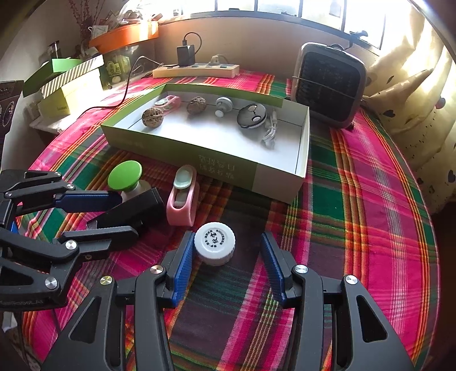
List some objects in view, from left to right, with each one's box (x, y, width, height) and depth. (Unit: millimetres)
1. green cardboard box: [102, 84, 208, 119], 200 mm
2. green round knob: [108, 160, 34, 32], 127 mm
3. walnut: [142, 107, 22, 21], 204 mm
4. power strip: [153, 63, 87, 15], 370 mm
5. pink plastic clip: [154, 95, 27, 20], 235 mm
6. pink plastic clip: [166, 165, 34, 62], 120 mm
7. black power adapter: [177, 41, 18, 26], 369 mm
8. walnut: [187, 97, 20, 18], 223 mm
9. white bottle cap: [194, 222, 41, 44], 108 mm
10. white plastic knob: [215, 97, 18, 21], 227 mm
11. black round gadget: [237, 103, 30, 26], 208 mm
12. white cable: [262, 110, 15, 34], 196 mm
13. black portable heater: [291, 43, 76, 85], 191 mm

